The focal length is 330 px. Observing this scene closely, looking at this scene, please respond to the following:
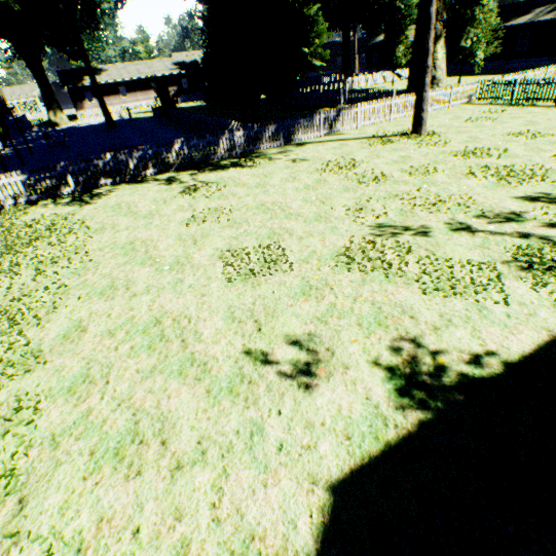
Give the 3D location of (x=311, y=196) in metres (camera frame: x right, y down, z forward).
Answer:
(1.08, -2.59, 10.50)

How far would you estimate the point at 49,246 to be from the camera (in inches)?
375

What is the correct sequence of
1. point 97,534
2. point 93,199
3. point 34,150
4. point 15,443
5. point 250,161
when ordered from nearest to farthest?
point 97,534 → point 15,443 → point 93,199 → point 250,161 → point 34,150

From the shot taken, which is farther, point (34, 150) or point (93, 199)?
point (34, 150)

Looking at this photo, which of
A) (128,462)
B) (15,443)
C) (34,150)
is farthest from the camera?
(34,150)

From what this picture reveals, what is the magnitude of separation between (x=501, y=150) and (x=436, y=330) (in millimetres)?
11071

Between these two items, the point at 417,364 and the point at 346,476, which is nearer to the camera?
the point at 346,476

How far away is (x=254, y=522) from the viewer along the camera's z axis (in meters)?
3.15

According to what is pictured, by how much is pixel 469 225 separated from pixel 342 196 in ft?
12.3

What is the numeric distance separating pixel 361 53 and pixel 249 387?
8459 centimetres

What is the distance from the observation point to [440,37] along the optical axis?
2576 cm

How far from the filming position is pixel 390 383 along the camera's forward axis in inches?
169

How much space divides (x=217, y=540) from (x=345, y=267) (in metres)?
4.91

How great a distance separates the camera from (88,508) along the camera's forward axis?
11.3ft

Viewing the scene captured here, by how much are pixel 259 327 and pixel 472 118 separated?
753 inches

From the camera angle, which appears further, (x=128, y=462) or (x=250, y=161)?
(x=250, y=161)

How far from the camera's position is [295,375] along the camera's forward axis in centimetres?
458

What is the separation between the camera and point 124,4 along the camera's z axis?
47.2 metres

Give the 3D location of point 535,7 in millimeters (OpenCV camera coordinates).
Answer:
(28768, -30130, 36621)

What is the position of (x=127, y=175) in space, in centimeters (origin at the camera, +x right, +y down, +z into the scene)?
(-668, -457, 1465)

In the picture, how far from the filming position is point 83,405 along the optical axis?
4560 mm

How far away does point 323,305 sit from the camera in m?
5.80

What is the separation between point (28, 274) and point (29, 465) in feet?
18.9
